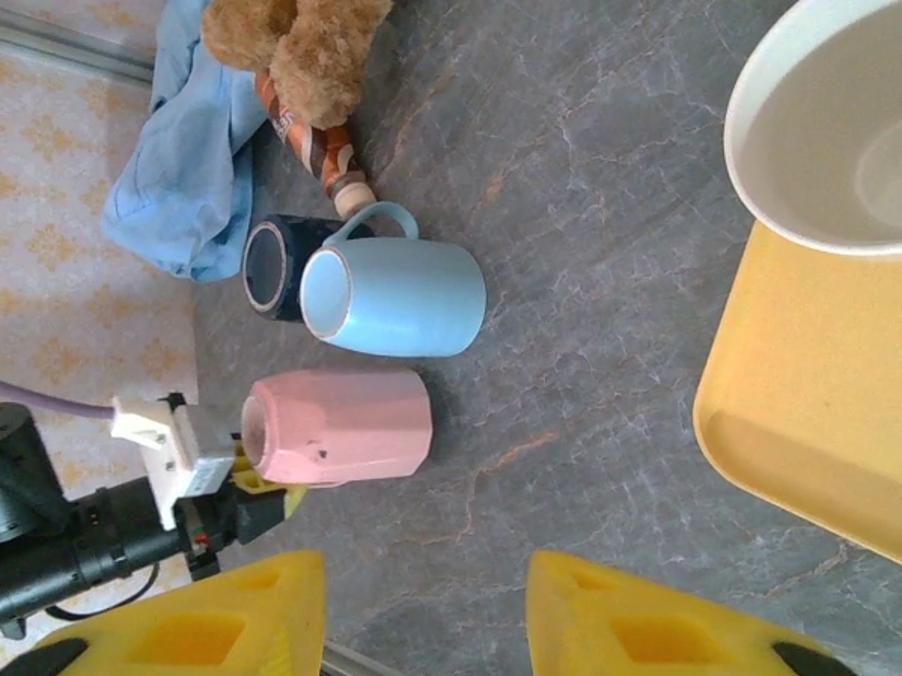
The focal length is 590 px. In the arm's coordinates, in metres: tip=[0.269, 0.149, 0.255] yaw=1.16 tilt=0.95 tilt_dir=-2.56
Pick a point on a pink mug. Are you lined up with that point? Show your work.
Pink mug: pixel (338, 429)
Where the gripper would land if it went straight down: (850, 439)
Gap right in the image ~ -0.250 m
Gap up in the image ~ -0.011 m
Image right, in the arm's axes = (cos(yaw), sin(yaw)) = (cos(1.16), sin(1.16)) = (0.399, 0.917)
Image up, in the arm's axes = (-sin(yaw), cos(yaw)) = (-0.917, 0.399)
Move = gap right * image right + gap up * image up = -0.250 * (0.399, 0.917) + (-0.011) * (-0.917, 0.399) = (-0.090, -0.234) m
Target = tip + move = (0.269, 0.149) + (-0.090, -0.234) = (0.179, -0.085) m
Length of the move = sqrt((-0.090)**2 + (-0.234)**2) = 0.251 m
Lined up (within 0.02 m)? 0.251 >= 0.02, so no
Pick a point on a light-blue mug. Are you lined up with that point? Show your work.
Light-blue mug: pixel (398, 295)
Where the gripper would land if it went straight down: (850, 439)
Gap right in the image ~ -0.215 m
Gap up in the image ~ 0.073 m
Image right, in the arm's axes = (cos(yaw), sin(yaw)) = (cos(1.16), sin(1.16)) = (0.399, 0.917)
Image up, in the arm's axes = (-sin(yaw), cos(yaw)) = (-0.917, 0.399)
Move = gap right * image right + gap up * image up = -0.215 * (0.399, 0.917) + 0.073 * (-0.917, 0.399) = (-0.153, -0.168) m
Target = tip + move = (0.269, 0.149) + (-0.153, -0.168) = (0.116, -0.019) m
Length of the move = sqrt((-0.153)**2 + (-0.168)**2) = 0.227 m
Lined up (within 0.02 m)? 0.227 >= 0.02, so no
